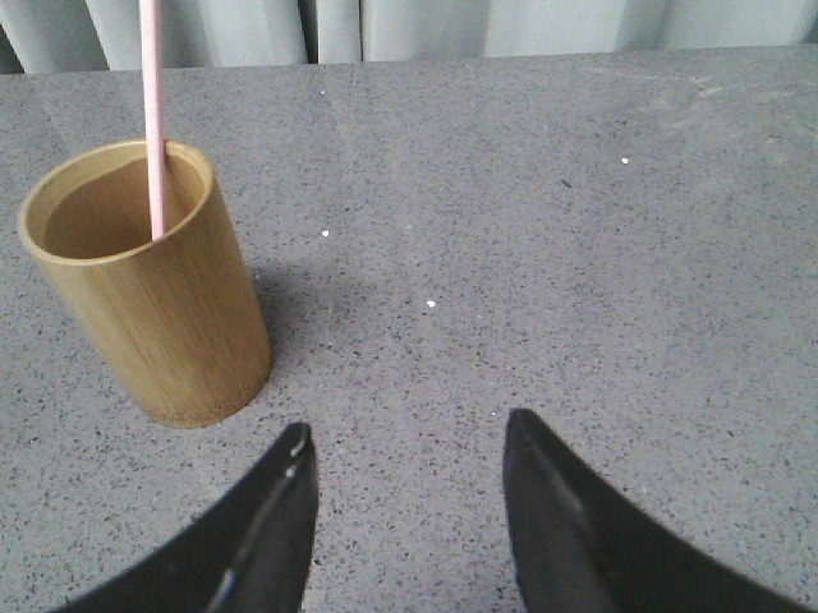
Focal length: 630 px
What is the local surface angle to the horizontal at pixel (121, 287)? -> 89 degrees
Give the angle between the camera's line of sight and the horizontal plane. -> 49 degrees
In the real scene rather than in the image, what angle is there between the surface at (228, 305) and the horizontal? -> 89 degrees
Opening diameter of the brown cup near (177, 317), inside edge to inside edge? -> 3 inches
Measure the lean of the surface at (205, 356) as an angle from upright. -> 2 degrees
